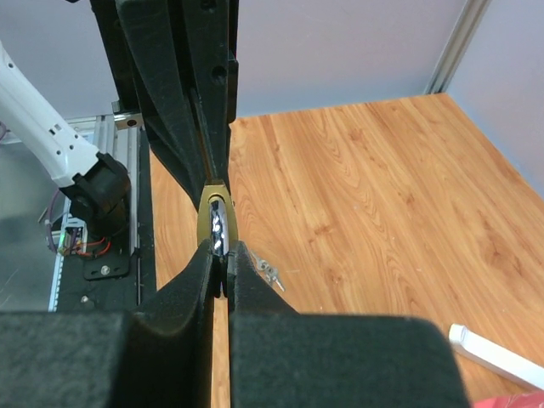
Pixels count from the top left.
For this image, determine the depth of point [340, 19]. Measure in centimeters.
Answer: Depth: 73.9 centimeters.
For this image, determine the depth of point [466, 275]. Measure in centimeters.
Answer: Depth: 59.6 centimeters.
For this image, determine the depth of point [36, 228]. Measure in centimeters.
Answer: Depth: 58.8 centimeters.
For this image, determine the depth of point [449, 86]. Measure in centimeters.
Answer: Depth: 90.6 centimeters.
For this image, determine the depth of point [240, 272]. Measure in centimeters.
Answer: Depth: 10.6 centimeters.
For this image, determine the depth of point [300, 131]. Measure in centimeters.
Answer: Depth: 78.6 centimeters.
